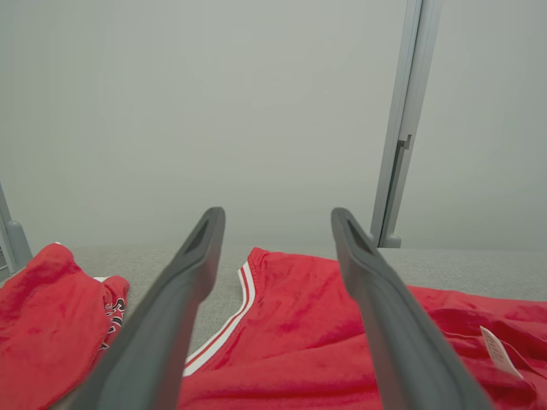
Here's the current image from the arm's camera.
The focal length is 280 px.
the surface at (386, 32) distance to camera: 0.549 metres
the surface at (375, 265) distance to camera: 0.078 metres
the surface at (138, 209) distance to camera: 0.736 metres
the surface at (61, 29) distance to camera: 0.578 metres
